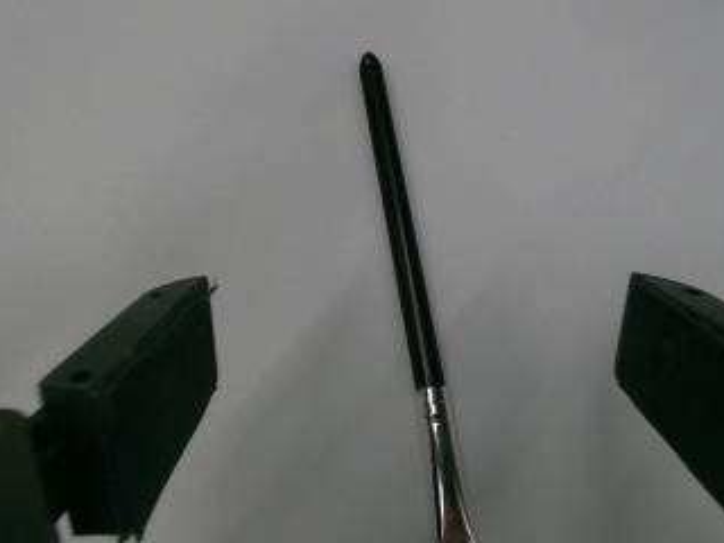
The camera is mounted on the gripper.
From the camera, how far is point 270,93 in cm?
15.8 cm
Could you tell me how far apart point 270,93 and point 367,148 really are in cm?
3.9 cm
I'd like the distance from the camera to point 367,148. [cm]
14.6 cm
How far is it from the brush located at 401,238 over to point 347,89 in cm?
5.5 cm
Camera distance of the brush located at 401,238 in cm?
13.2 cm
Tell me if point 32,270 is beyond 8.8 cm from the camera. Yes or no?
yes
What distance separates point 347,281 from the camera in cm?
13.5 cm
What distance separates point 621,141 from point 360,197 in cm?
7.4 cm
